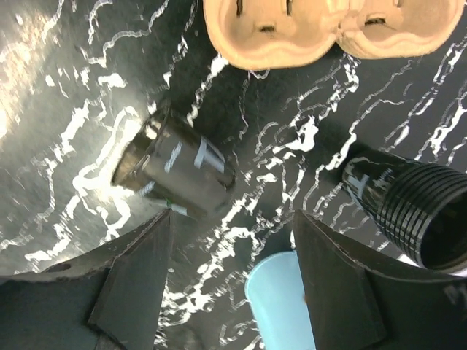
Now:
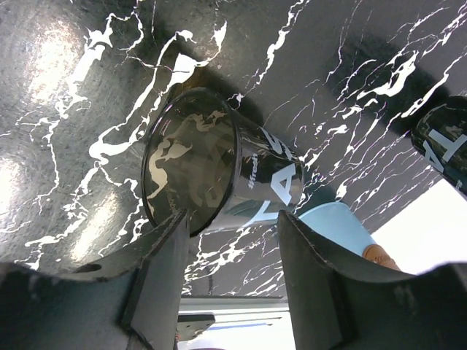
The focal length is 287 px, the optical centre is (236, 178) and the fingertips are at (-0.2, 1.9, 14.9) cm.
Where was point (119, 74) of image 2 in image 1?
[93, 134]
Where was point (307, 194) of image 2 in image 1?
[259, 239]
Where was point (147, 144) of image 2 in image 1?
[111, 181]
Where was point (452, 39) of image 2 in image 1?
[340, 107]
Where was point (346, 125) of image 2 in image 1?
[273, 175]
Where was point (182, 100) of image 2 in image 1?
[130, 149]
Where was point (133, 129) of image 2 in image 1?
[102, 169]
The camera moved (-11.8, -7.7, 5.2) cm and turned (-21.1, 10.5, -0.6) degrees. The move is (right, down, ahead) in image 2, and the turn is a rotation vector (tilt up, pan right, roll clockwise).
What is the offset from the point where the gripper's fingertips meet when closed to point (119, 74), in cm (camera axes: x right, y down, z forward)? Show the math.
In image 1: (93, 134)
Lens distortion: small
Corrected for the turn = (93, 134) rotated by (21.1, -10.5, 0.6) degrees = (-9, -4)
Parallax in x = -9 − 119 = -128 px
Pixels from centre = -9 − 236 = -245 px
Depth = (focal length × move right − pixels from centre × move ahead) ÷ parallax = (287 × (-11.8) − (-245) × 5.2) ÷ (-128) = (-3386.6 − (-1274)) ÷ (-128) = -2112.6 ÷ (-128) = 16.5 cm
Right of the camera = (x − centre x) × depth ÷ focal length = (119 − 236) × 16.5 ÷ 287 = -6.7 cm
Down from the camera = (y − centre y) × depth ÷ focal length = (74 − 178) × 16.5 ÷ 287 = -6.0 cm
Offset = (right, down, depth) − fingertips = (-6.7, -6.0, 16.5) − (-0.2, 1.9, 14.9) = (-6.5, -7.9, 1.6) cm
Would the fingertips close on that exact spot? no
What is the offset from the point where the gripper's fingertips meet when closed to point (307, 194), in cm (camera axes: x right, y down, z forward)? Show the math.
In image 1: (259, 239)
Lens distortion: small
Corrected for the turn = (259, 239) rotated by (21.1, -10.5, 0.6) degrees = (206, 132)
Parallax in x = 206 − 307 = -101 px
Pixels from centre = 206 − 236 = -30 px
Depth = (focal length × move right − pixels from centre × move ahead) ÷ parallax = (287 × (-11.8) − (-30) × 5.2) ÷ (-101) = (-3386.6 − (-156)) ÷ (-101) = -3230.6 ÷ (-101) = 32.0 cm
Right of the camera = (x − centre x) × depth ÷ focal length = (307 − 236) × 32.0 ÷ 287 = 7.9 cm
Down from the camera = (y − centre y) × depth ÷ focal length = (194 − 178) × 32.0 ÷ 287 = 1.8 cm
Offset = (right, down, depth) − fingertips = (7.9, 1.8, 32.0) − (-0.2, 1.9, 14.9) = (8.1, -0.1, 17.1) cm
Would the fingertips close on that exact spot? no
